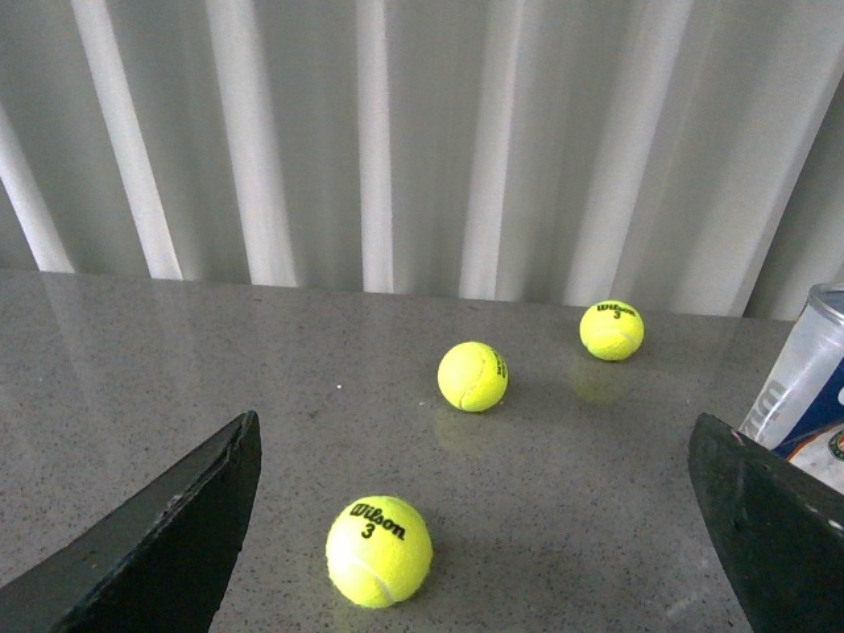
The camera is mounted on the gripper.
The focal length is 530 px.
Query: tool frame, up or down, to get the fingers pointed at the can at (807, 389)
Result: down
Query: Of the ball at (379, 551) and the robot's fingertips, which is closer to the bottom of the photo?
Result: the ball at (379, 551)
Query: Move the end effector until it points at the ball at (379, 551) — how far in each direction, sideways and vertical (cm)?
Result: 3.4 to the left, 20.6 down
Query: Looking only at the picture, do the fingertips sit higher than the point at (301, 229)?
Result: no
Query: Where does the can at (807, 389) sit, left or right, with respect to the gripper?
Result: right
